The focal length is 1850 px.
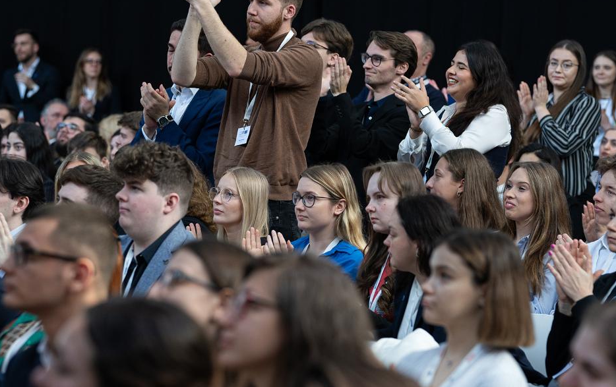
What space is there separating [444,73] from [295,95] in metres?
6.31

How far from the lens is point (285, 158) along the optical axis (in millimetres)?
8409

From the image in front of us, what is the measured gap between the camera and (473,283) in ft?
15.5

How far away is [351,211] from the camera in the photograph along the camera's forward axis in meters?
8.18

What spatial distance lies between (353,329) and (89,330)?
0.56 meters

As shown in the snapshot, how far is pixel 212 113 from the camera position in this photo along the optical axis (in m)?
9.52

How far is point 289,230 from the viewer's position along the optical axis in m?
8.73

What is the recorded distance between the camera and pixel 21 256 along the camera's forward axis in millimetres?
4752

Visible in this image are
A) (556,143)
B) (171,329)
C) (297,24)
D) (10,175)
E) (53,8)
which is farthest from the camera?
(53,8)

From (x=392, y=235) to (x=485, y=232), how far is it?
4.61 feet

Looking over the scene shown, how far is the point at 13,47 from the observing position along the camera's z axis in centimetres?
1915

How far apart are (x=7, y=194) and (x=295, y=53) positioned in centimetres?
143

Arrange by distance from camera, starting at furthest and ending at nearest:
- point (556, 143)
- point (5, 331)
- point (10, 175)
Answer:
1. point (556, 143)
2. point (10, 175)
3. point (5, 331)

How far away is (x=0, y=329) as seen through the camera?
5.89 m

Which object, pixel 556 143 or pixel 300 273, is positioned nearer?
pixel 300 273

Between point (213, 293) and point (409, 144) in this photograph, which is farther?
point (409, 144)

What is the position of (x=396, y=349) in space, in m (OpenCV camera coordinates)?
(0.25, 0.45, 5.33)

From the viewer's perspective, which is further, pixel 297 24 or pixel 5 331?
pixel 297 24

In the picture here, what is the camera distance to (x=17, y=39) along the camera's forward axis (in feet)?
59.7

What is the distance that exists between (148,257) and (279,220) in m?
2.19

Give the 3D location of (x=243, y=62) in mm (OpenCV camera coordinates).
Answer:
(-270, -546, 7690)

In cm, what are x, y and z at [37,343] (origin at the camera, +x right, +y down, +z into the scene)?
(-71, 40, 487)

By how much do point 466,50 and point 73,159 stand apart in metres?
2.04
